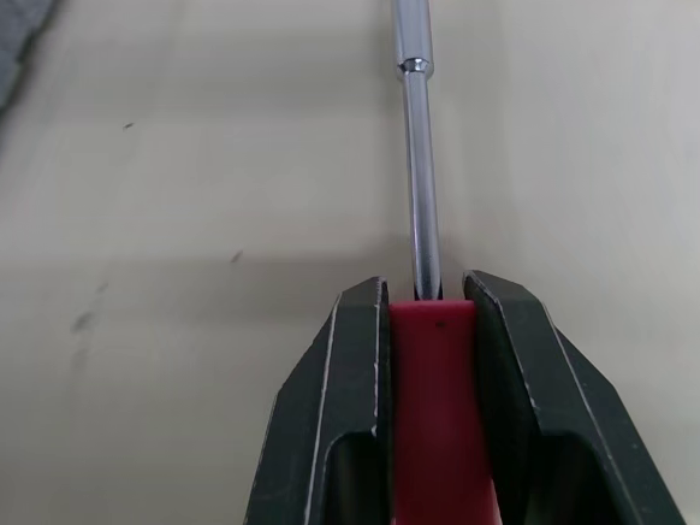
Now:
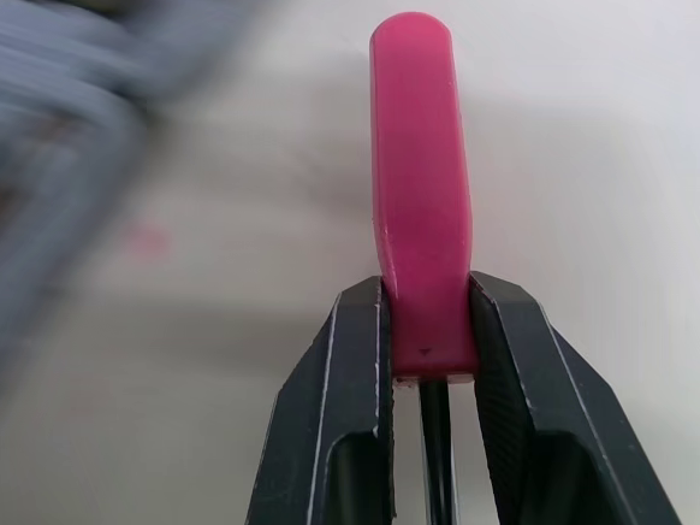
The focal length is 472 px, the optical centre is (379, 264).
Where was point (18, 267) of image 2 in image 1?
out of view
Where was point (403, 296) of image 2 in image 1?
moved
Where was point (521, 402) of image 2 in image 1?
on the gripper
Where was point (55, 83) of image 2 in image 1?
out of view
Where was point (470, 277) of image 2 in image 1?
on the gripper
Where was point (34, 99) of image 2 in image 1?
out of view
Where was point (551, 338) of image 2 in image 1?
on the gripper
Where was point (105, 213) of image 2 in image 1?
out of view
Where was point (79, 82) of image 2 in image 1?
out of view
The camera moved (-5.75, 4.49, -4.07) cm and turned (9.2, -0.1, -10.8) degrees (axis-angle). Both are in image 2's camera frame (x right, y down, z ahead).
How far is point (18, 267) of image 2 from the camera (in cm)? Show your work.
Same point in image 1: out of view, so can't triangulate
Estimated depth ≈ 10.4 cm
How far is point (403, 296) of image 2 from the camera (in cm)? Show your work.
Same point in image 1: it moved, so can't triangulate
Estimated depth ≈ 8.6 cm
